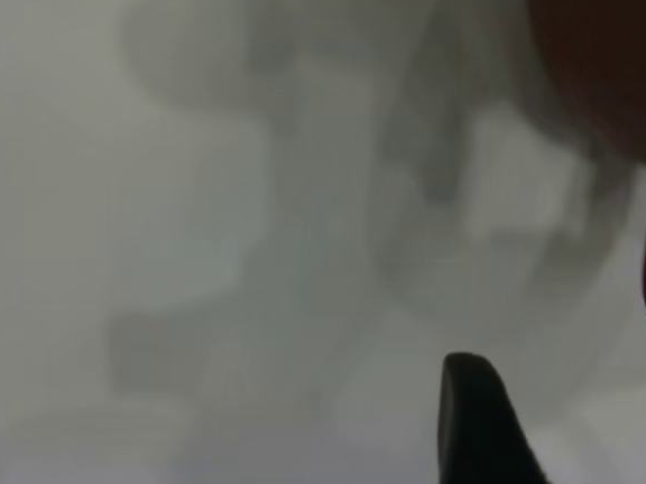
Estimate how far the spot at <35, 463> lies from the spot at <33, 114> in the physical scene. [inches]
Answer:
Straight line: 3.9 inches.
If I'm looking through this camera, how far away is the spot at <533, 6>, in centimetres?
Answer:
The camera is 17.1 centimetres from the spot at <533, 6>.
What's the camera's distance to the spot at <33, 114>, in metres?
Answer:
0.171 metres from the camera.
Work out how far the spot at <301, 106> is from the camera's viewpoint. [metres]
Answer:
It's roughly 0.172 metres from the lens.
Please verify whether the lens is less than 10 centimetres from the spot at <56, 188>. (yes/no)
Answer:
no
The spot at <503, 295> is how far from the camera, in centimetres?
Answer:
Around 18.7 centimetres.
